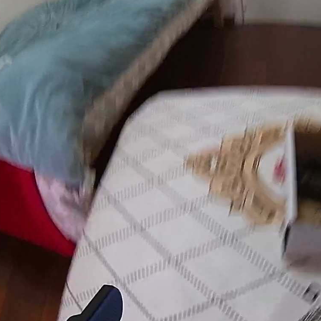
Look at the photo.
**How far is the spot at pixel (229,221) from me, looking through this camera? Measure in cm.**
27.1 cm

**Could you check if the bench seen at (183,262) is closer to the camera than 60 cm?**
yes

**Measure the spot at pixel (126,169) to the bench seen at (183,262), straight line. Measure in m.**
0.172 m

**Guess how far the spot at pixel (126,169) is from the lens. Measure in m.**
0.380 m

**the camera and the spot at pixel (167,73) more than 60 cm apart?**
yes

